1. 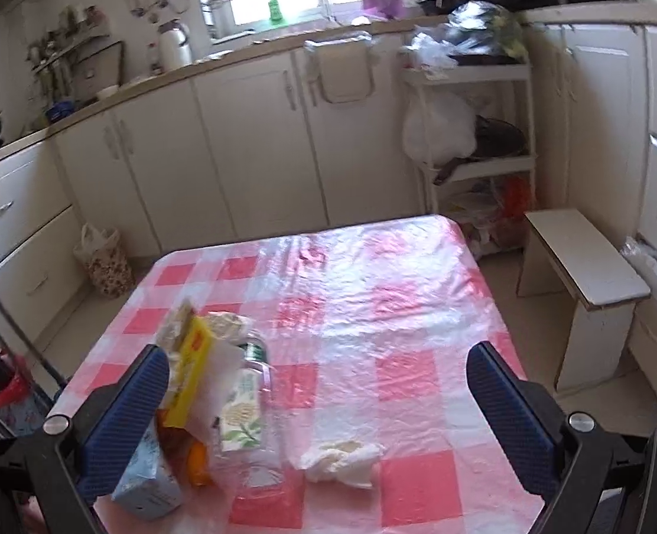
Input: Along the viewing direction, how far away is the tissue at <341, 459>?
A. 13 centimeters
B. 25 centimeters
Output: B
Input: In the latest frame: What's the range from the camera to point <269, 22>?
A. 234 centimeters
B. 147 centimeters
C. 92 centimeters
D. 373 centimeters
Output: B
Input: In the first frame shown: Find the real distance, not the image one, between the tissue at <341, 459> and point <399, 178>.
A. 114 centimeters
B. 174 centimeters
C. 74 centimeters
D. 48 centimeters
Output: A
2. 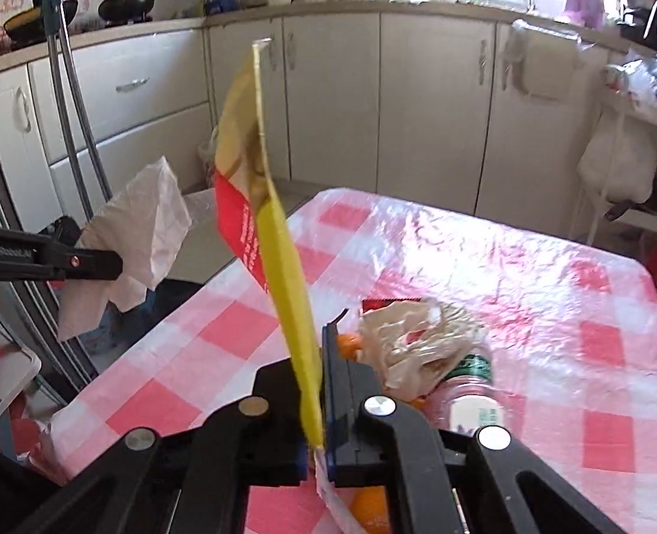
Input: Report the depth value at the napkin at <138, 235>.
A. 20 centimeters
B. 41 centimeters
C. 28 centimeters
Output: A
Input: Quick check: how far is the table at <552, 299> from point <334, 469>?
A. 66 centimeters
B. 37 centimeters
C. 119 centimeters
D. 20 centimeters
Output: B
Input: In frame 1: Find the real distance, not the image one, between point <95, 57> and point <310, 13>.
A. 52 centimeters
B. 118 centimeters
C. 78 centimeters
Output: B
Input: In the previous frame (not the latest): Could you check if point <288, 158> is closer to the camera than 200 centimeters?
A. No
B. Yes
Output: B
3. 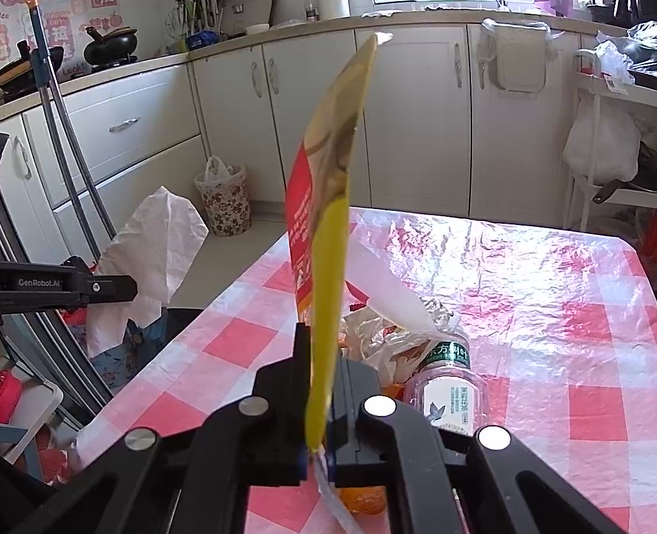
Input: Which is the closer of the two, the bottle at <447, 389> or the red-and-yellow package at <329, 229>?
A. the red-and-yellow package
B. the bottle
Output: A
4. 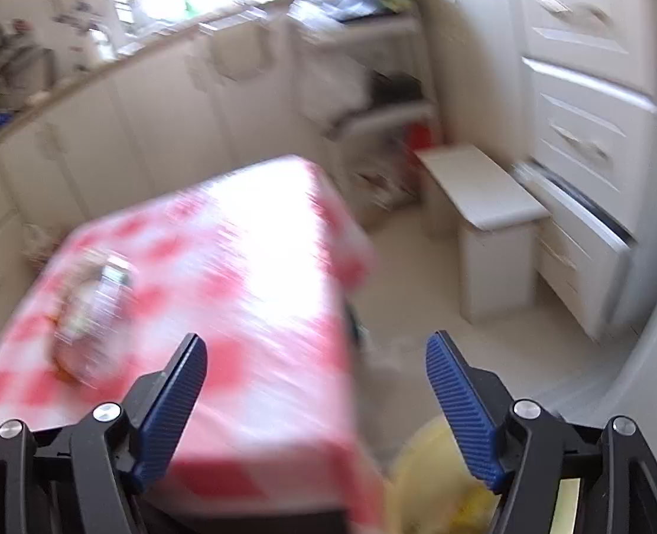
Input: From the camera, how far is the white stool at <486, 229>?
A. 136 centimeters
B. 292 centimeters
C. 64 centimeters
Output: C
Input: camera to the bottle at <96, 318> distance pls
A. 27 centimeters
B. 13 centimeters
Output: A
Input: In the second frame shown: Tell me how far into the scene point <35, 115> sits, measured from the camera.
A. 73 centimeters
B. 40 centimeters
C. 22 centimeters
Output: A
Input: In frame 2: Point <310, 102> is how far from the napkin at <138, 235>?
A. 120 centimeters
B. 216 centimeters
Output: A
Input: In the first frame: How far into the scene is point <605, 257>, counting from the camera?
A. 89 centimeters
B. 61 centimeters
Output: B
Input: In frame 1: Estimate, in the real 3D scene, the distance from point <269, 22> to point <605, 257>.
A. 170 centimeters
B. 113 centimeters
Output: A
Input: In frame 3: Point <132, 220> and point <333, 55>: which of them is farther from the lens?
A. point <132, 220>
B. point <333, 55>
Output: B
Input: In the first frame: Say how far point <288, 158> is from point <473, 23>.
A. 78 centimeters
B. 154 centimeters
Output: A
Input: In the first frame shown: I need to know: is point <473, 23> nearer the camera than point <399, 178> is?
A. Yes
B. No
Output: A
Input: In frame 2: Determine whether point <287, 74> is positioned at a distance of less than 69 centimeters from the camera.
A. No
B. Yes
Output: A
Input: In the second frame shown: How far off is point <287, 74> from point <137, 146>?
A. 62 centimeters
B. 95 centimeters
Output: A
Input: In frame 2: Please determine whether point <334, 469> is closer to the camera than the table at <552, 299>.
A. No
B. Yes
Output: B
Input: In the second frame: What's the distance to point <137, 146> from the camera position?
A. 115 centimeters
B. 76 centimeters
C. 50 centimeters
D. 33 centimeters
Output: A
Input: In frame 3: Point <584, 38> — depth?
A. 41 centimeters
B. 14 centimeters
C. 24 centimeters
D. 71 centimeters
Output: D
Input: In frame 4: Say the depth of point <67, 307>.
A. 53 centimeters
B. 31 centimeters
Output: B
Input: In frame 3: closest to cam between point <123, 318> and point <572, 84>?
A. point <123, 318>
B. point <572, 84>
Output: A
